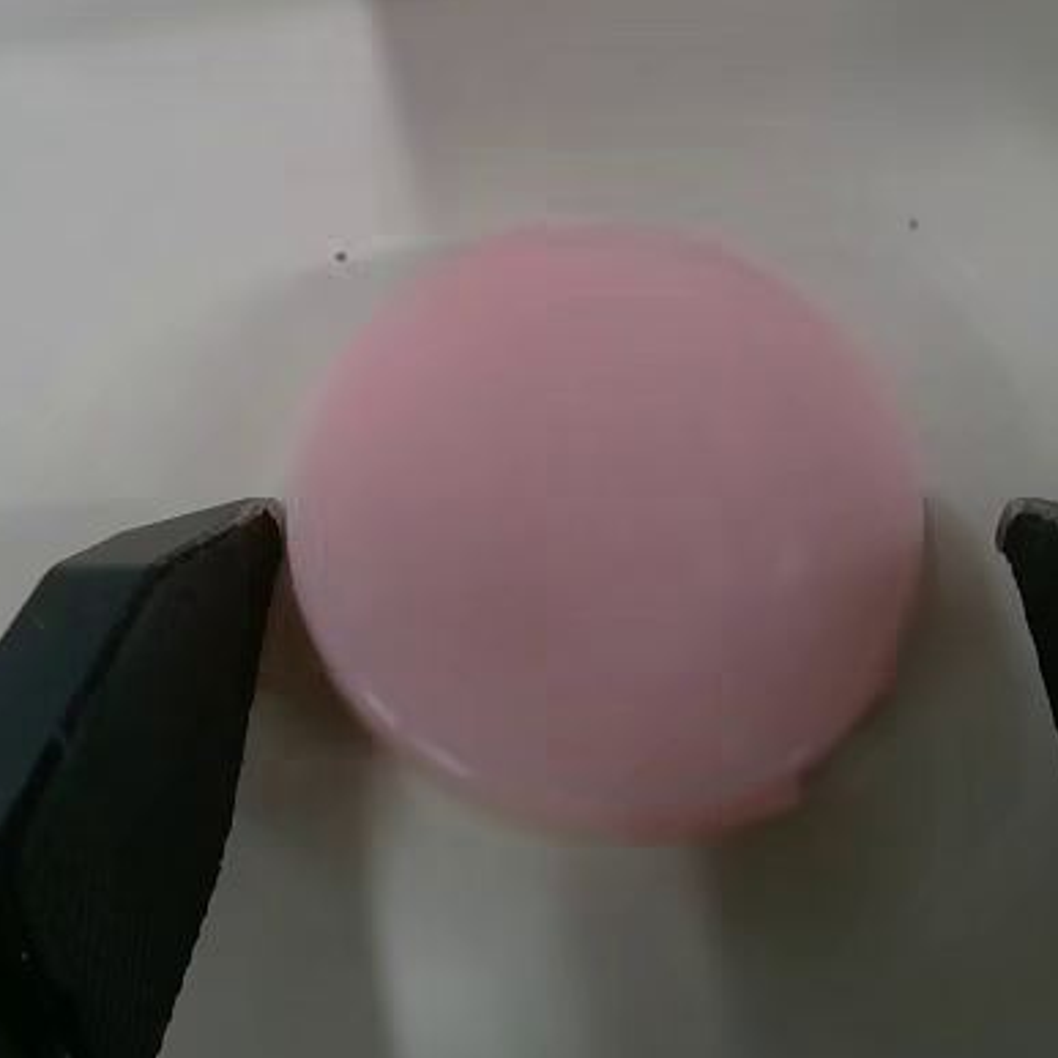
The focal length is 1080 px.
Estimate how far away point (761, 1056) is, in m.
0.085
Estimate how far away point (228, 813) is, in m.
0.085
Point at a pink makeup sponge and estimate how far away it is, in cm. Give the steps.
Position in the image: (611, 509)
Edge pixels: (305, 446), (910, 609)
Apparent size = sqrt((910 - 305)^2 + (609 - 446)^2) = 627 px
Physical size ≈ 5.4 cm
Depth = focal length * physical size / apparent size = 1080 * 5.4 / 627 = 9.3 cm
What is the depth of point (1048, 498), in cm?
10.4
